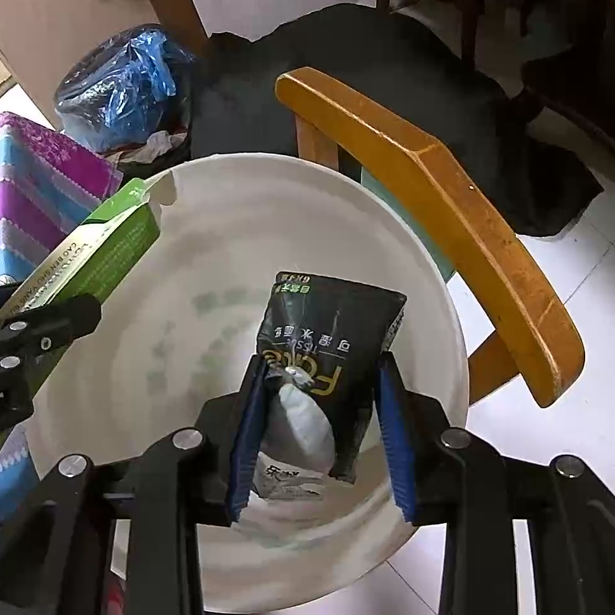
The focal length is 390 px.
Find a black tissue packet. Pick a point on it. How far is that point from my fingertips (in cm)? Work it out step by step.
Where the fingertips would meet: at (325, 372), depth ≈ 12.9 cm
Black tissue packet: at (328, 326), depth ≈ 11.9 cm
Forward = object depth - fingertip depth = 11.9 - 12.9 = -1.0 cm
Right of the fingertips ≈ 0.1 cm
Down from the fingertips ≈ -1.8 cm
Total distance = sqrt(forward^2 + right^2 + down^2) = sqrt((-1.0)^2 + 0.1^2 + (-1.8)^2) = 2.1 cm
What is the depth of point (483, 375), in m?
0.215
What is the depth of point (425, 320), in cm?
18.5
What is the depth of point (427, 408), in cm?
9.1
